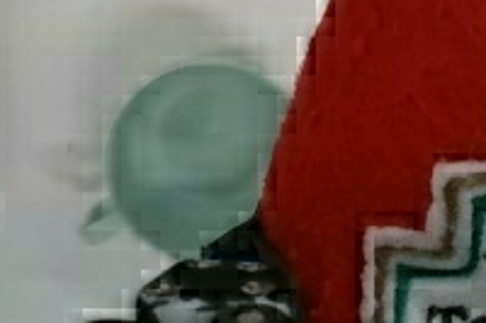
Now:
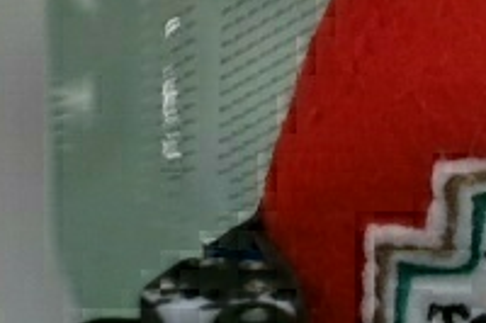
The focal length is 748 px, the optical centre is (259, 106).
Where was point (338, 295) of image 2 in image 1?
moved
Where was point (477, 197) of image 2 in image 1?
moved
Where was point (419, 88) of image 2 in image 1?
moved
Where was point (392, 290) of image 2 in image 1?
moved
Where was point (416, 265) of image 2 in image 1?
moved
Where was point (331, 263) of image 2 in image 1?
moved
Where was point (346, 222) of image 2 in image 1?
moved
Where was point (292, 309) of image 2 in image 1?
on the gripper
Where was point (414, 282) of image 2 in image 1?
moved
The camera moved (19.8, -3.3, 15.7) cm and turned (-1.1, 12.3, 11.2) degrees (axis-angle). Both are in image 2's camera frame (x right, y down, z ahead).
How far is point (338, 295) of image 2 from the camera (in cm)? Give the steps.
Same point in image 1: it moved, so can't triangulate
Depth ≈ 12.1 cm
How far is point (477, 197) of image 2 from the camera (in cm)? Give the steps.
Same point in image 1: it moved, so can't triangulate
Depth ≈ 11.6 cm
